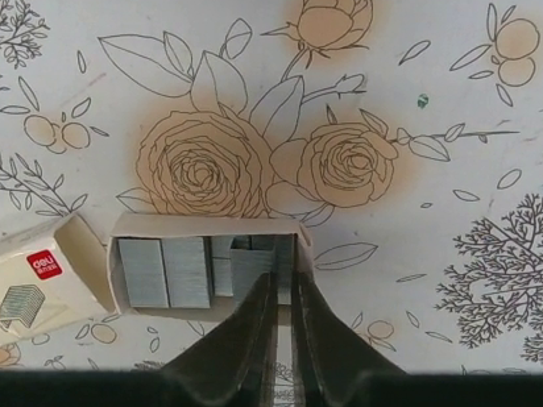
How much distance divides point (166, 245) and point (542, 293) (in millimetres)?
116

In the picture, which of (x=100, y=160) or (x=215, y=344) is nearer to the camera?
(x=215, y=344)

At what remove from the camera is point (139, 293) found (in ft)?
0.526

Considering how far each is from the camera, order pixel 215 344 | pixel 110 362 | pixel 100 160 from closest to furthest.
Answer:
1. pixel 215 344
2. pixel 100 160
3. pixel 110 362

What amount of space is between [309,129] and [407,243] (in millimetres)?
46

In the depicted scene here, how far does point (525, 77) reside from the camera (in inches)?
4.98

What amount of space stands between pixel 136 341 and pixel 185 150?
0.079 metres

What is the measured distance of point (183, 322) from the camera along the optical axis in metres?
0.179

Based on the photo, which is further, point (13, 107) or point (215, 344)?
point (13, 107)

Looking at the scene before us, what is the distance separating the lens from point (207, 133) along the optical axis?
14.4cm

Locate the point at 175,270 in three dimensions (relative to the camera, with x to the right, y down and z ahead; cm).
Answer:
(-2.8, 2.0, 15.5)

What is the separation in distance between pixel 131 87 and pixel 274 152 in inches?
1.66

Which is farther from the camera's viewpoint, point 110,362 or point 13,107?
point 110,362

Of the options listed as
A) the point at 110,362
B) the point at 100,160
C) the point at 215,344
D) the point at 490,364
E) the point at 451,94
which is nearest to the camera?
the point at 215,344

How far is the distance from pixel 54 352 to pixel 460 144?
0.160 metres

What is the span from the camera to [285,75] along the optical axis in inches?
5.27

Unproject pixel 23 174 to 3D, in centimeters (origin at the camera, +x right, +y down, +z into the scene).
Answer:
(-7.5, -0.9, 15.7)

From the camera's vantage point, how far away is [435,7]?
0.122 meters

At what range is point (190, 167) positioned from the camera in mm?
150

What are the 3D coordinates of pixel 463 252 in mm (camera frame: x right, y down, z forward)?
(57, 15, 153)

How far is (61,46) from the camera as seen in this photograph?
0.449ft

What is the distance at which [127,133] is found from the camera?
147 millimetres

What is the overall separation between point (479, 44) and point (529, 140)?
0.030 meters
